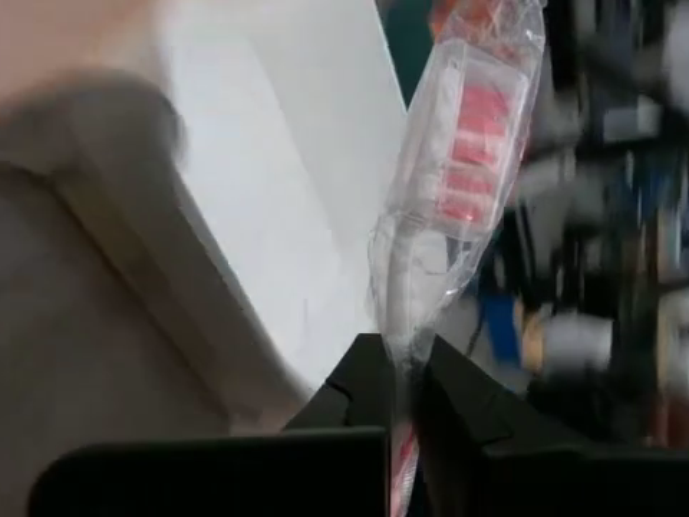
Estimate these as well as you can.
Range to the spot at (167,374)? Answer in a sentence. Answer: The camera is separated from the spot at (167,374) by 22.6 cm.
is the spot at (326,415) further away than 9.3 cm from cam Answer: no
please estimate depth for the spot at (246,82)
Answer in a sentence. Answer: The spot at (246,82) lies at roughly 27.0 cm from the camera.
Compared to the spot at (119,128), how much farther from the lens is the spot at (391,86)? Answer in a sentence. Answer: The depth gap between the spot at (119,128) and the farther spot at (391,86) is 9.3 cm.
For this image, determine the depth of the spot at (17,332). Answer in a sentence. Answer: The camera sees the spot at (17,332) at a depth of 17.6 cm.
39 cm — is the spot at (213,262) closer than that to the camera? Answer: yes
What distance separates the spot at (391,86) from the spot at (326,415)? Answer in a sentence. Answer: The estimated distance from the spot at (326,415) to the spot at (391,86) is 23.1 cm.
